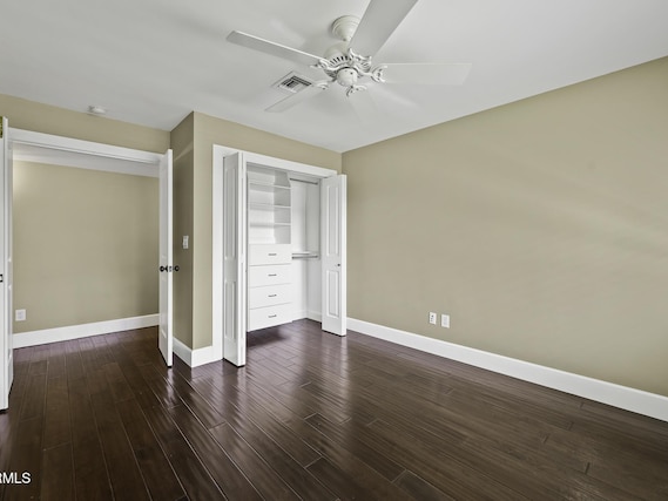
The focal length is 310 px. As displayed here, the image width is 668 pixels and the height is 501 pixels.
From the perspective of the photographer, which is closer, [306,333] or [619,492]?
[619,492]

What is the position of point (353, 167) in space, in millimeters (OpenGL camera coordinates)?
(272, 1173, -4378)

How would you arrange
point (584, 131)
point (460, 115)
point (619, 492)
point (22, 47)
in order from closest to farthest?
point (619, 492), point (22, 47), point (584, 131), point (460, 115)

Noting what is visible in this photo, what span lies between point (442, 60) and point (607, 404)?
2866mm

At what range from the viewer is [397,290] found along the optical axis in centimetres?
385

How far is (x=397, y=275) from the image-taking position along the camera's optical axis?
12.6 ft

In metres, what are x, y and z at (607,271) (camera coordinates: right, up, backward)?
(2.11, -0.16, -2.49)

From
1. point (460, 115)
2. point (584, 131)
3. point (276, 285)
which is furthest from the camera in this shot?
point (276, 285)

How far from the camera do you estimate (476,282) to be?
3193 mm

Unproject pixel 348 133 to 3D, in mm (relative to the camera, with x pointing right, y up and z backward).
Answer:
(159, 1391, -3683)

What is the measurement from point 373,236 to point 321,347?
1567mm

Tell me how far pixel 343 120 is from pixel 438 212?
56.5 inches

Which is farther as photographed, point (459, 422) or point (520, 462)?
point (459, 422)

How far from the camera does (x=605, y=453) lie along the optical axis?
1930 millimetres

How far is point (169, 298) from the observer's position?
307 centimetres

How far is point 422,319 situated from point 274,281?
190cm

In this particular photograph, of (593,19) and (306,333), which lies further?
(306,333)

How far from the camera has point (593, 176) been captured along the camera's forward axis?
2.54 meters

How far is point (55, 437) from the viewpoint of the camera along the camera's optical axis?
190 centimetres

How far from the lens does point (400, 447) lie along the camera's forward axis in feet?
6.26

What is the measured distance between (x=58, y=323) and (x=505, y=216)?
206 inches

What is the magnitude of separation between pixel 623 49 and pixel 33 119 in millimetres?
4687

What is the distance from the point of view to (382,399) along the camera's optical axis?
2481mm
